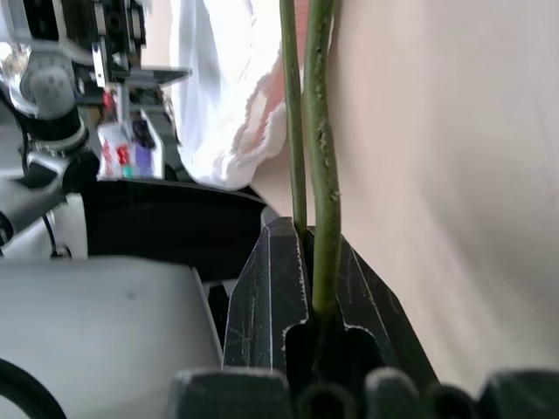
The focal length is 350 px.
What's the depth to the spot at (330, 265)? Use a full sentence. Along the camera's viewing axis, the spot at (330, 265) is 61 millimeters out.
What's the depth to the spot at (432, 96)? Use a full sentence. Along the camera's viewing axis, the spot at (432, 96) is 133 millimeters out.
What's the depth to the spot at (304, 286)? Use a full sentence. Along the camera's viewing axis, the spot at (304, 286) is 63 millimeters out.
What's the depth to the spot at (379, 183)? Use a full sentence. Along the camera's viewing axis, the spot at (379, 183) is 165 millimeters out.
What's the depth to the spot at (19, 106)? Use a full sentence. Along the camera's viewing axis, the spot at (19, 106) is 335 millimeters out.
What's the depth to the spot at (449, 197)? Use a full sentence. Along the camera's viewing axis, the spot at (449, 197) is 133 millimeters out.
